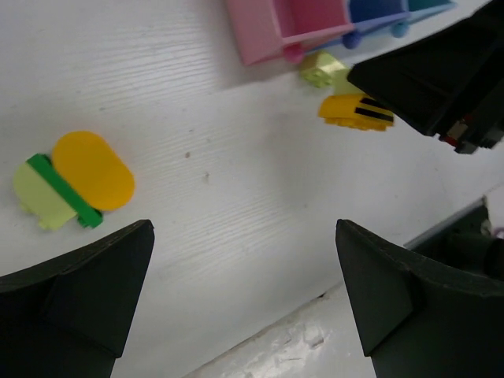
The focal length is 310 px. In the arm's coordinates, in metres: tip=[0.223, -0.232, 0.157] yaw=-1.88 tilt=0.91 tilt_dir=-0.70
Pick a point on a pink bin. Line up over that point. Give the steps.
Pink bin: at (273, 29)
Going straight down, the gripper lands at: (176, 201)
Offset right in the picture ≈ 0.062 m
Offset up in the picture ≈ 0.136 m
Picture right, in the arm's axes = (cos(yaw), sin(yaw)) = (cos(-1.88), sin(-1.88)) = (-0.304, -0.953)
Picture up, in the arm's axes = (-sin(yaw), cos(yaw)) = (0.953, -0.304)
Move = offset right × picture right + offset up × picture up = 0.062 × (-0.304, -0.953) + 0.136 × (0.953, -0.304) = (0.111, -0.100) m
New position = tip + move = (0.223, -0.232) + (0.111, -0.100) = (0.334, -0.332) m
Length of the move = √(0.111² + (-0.100)²) = 0.149 m
Lined up already (within 0.02 m)? 0.149 ≥ 0.02, so no
